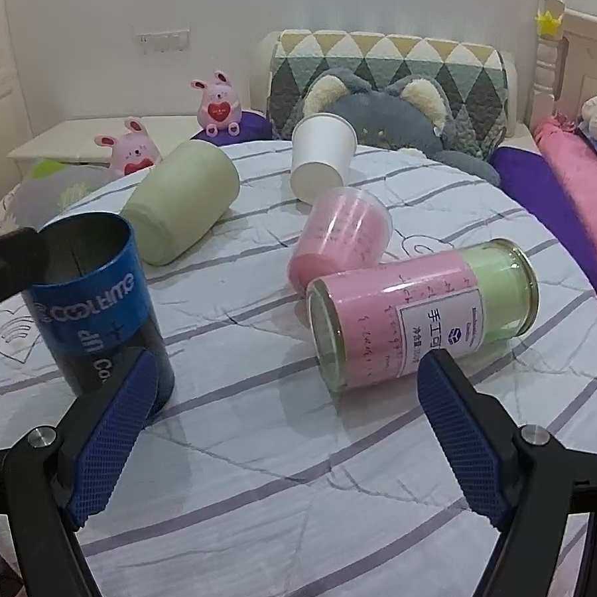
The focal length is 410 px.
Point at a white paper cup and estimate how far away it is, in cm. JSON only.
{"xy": [324, 139], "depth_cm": 40.2}
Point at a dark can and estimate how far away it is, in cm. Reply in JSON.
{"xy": [91, 307], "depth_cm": 16.2}
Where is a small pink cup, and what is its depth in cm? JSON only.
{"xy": [349, 226], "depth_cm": 27.4}
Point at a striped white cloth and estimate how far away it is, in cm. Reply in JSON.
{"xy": [276, 511], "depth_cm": 16.9}
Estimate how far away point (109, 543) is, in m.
0.150
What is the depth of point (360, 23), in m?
1.096
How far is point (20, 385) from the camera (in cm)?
22.7
